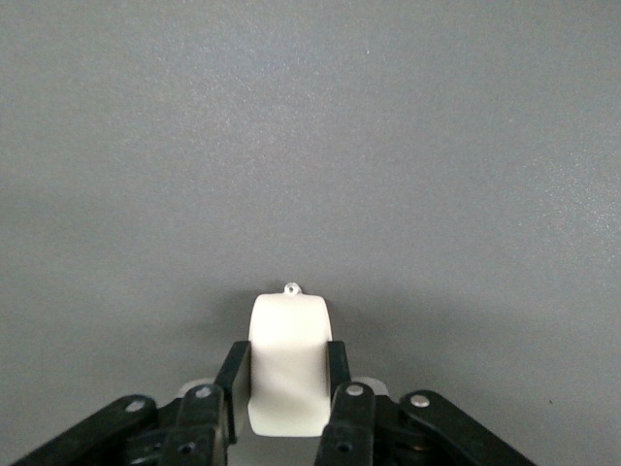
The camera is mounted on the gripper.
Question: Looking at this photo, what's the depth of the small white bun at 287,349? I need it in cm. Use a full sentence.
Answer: In this image, the depth of the small white bun at 287,349 is roughly 15.1 centimeters.

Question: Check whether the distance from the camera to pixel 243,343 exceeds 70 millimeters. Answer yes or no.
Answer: Yes.

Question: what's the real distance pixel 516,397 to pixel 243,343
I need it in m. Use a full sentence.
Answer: Pixel 516,397 and pixel 243,343 sit about 0.143 meters from each other.

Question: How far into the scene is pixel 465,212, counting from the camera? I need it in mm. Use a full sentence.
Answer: The z-distance from the camera to pixel 465,212 is 183 millimeters.

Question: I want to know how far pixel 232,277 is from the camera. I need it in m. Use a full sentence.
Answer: Along the camera's viewing axis, pixel 232,277 is 0.184 meters out.

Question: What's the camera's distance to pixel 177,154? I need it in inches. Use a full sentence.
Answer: Relative to the camera, pixel 177,154 sits at a depth of 7.1 inches.

